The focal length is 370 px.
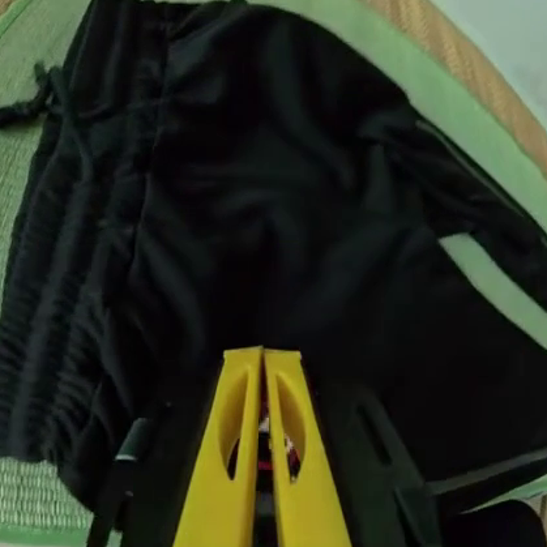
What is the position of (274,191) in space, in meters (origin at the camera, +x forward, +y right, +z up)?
(0.239, 0.001, 0.053)

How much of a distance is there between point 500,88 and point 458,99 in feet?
0.93

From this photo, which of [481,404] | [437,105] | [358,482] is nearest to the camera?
[358,482]

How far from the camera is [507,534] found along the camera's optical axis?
0.28 metres

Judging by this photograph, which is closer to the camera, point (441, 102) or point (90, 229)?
point (90, 229)

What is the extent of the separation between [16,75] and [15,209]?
0.330 feet

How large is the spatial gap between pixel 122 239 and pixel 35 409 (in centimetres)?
9.4

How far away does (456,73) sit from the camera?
52.8cm

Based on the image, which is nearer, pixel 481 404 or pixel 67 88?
pixel 67 88

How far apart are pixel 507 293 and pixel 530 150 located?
0.44 metres

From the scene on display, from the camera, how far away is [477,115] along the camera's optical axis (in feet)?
1.70

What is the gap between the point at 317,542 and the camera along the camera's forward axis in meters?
0.06

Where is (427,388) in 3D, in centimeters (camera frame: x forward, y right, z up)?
(26.9, 12.4, -8.6)

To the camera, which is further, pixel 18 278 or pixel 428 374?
pixel 428 374

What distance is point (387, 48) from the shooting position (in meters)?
0.42

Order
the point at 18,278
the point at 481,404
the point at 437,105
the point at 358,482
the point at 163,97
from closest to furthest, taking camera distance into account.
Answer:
the point at 358,482 → the point at 18,278 → the point at 163,97 → the point at 481,404 → the point at 437,105

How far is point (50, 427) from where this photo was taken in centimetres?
13.9

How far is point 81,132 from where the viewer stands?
0.19 metres

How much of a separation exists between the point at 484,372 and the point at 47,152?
0.39 meters

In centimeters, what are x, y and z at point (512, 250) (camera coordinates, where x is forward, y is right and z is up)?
(43.2, 31.2, 4.6)

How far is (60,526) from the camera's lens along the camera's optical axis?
0.13m

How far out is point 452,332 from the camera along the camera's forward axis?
11.71 inches

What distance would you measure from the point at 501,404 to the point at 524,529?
6.25 inches
